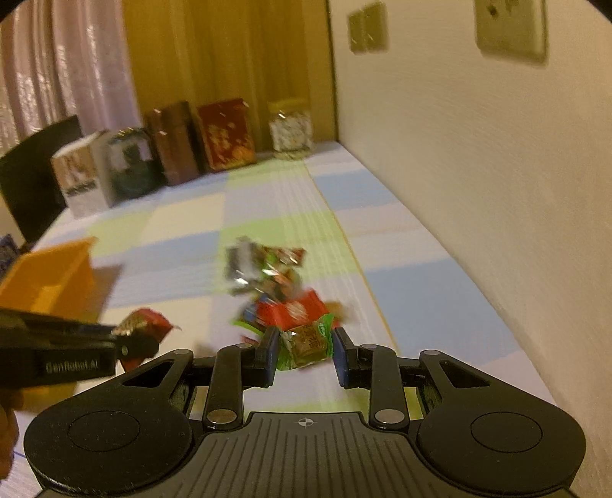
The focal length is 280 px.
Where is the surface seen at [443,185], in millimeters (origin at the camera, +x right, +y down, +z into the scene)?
(176, -102, 324)

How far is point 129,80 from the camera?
109.1 cm

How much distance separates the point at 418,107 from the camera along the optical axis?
1.068 feet

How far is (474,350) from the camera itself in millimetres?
227

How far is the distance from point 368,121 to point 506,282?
1.351ft

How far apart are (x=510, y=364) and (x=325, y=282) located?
0.714 ft

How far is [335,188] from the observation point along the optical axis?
0.502m

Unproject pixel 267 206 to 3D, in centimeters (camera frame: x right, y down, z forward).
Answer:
(-6.4, -10.1, 47.7)

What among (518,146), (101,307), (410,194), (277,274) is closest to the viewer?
(518,146)

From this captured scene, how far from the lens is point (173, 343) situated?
10.69 inches

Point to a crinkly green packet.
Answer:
(306, 341)

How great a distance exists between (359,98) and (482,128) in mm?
369

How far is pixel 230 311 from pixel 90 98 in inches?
67.08

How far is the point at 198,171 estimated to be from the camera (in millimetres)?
629

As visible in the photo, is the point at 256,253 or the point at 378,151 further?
the point at 378,151

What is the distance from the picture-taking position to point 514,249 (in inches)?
8.67

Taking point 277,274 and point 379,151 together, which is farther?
point 379,151

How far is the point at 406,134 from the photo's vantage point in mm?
381
